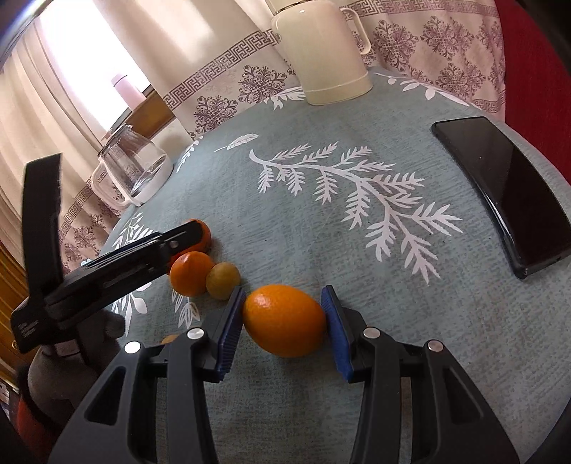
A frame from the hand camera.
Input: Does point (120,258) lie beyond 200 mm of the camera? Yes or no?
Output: No
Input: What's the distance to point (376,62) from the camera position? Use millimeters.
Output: 409 mm
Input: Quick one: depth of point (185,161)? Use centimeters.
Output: 46.6 cm
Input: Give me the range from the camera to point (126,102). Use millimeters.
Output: 483 mm
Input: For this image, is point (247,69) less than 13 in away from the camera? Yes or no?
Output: No
